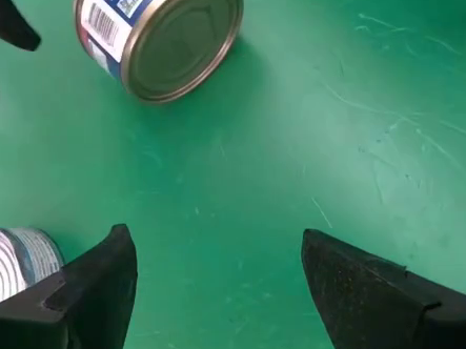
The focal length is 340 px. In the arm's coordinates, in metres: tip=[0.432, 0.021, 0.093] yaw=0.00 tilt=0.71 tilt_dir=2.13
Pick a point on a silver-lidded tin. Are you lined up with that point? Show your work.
Silver-lidded tin: at (1, 260)
Where the gripper would land, going straight down: (274, 249)
Error right in the picture: about -0.168 m
Error up in the picture: about -0.006 m
Picture right, in the arm's axes = (cos(yaw), sin(yaw)) = (cos(0.00), sin(0.00)) = (1.000, 0.000)
Picture up, in the arm's axes = (-sin(yaw), cos(yaw)) = (0.000, 1.000)
Move = error right * picture right + error up * picture up = -0.168 * (1.000, 0.000) + (-0.006) * (0.000, 1.000) = (-0.168, -0.006) m
Goal = tip + move = (0.432, 0.021) + (-0.168, -0.006) = (0.264, 0.015) m
Distance to move = sqrt((-0.168)^2 + (-0.006)^2) = 0.168 m
Lined up (within 0.02 m)? 0.168 >= 0.02, so no
